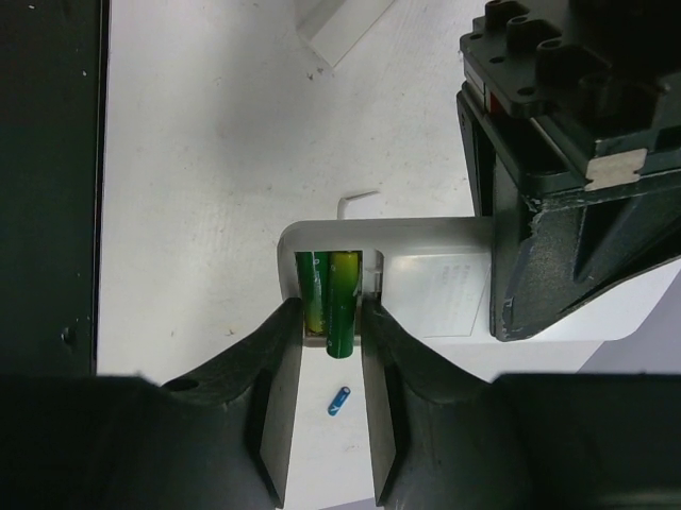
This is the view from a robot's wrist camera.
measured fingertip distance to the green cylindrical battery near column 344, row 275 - 2.0 cm
